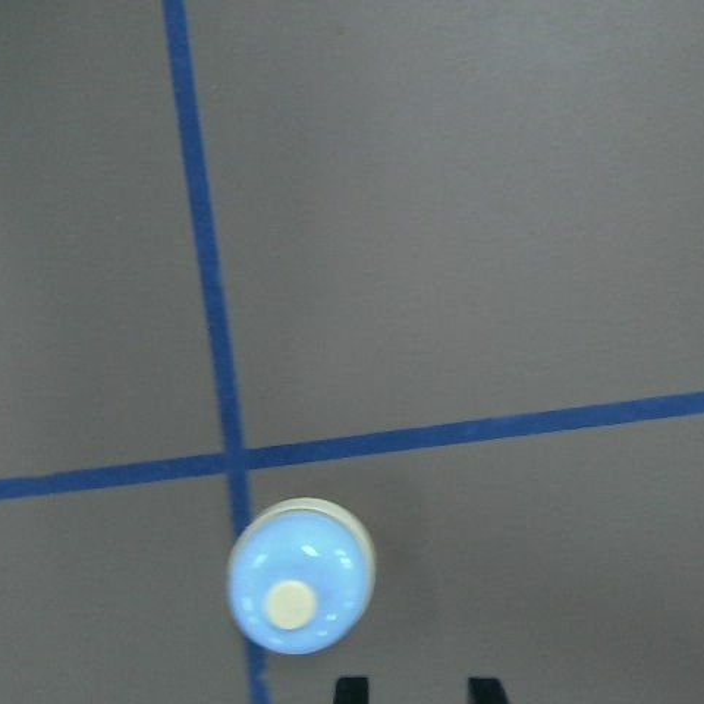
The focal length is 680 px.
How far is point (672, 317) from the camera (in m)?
0.301
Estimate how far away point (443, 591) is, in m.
0.312
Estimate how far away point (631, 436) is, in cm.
30.4
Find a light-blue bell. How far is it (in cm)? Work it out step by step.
Position in the image: (301, 565)
Edges: (301, 499), (301, 653)
Size in pixels = 653 - 499 = 154 px
Real size ≈ 6.4 cm
Depth = focal length × real size / size in pixels = 680 × 6.4 / 154 = 28.3 cm
